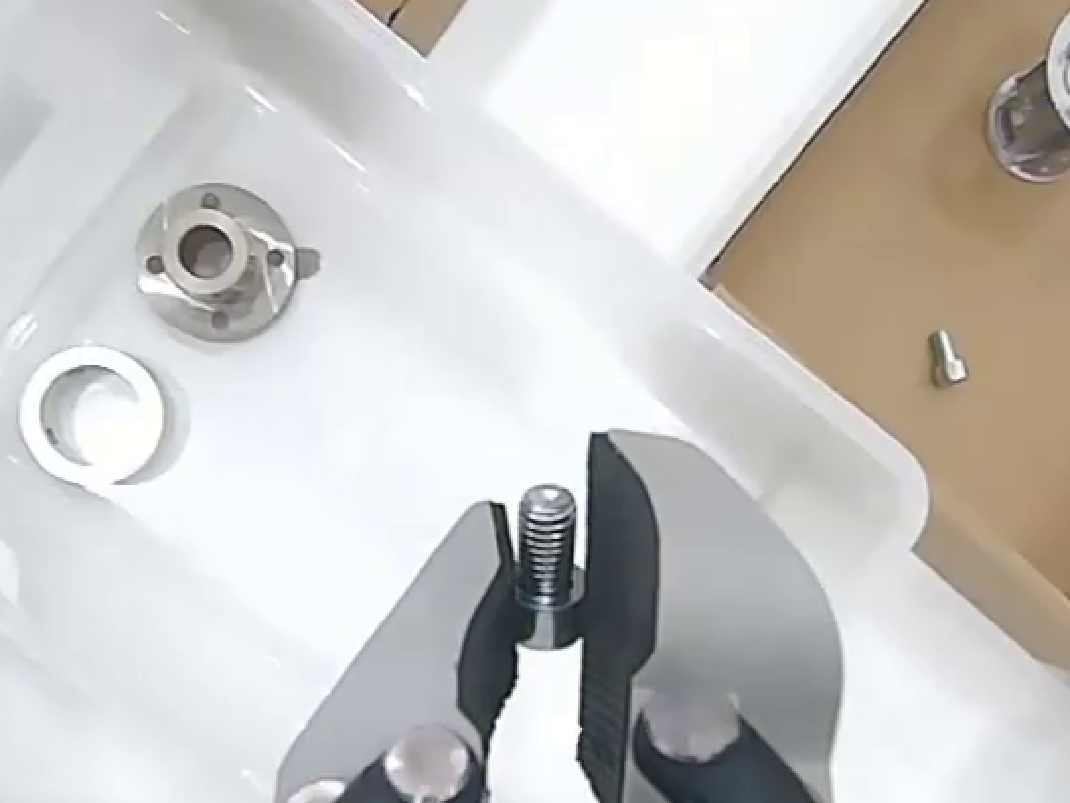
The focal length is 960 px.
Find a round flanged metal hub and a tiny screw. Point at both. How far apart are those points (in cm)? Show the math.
Round flanged metal hub: pixel (212, 267), depth ≈ 34.4 cm
Tiny screw: pixel (948, 354), depth ≈ 37.7 cm
Gap across the image ≈ 28.1 cm
Depth gap = 37.7 − 34.4 = 3.3 cm
Total distance = √(gap across the image² + depth gap²) = √(28.1² + 3.3²) = 28.3 cm
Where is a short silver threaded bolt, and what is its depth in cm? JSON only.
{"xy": [545, 539], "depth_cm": 12.0}
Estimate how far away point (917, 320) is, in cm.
38.2
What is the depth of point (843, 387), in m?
0.380
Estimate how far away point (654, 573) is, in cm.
10.0
